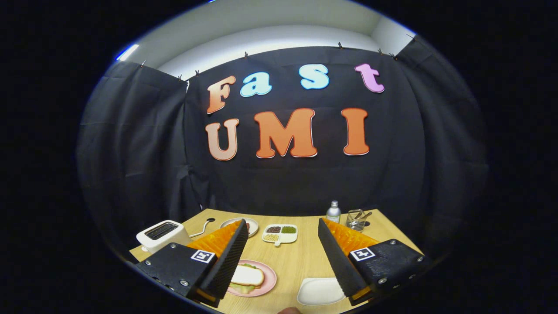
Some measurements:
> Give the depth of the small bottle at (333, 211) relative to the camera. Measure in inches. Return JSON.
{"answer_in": 19.8}
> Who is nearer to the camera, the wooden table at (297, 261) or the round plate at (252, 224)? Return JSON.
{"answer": "wooden table"}
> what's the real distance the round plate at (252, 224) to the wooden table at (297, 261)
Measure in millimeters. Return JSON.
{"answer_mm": 345}
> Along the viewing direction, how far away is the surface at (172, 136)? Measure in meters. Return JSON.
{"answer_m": 0.981}
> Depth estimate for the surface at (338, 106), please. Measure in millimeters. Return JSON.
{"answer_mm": 779}
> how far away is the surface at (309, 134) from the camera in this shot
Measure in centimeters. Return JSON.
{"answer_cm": 80.6}
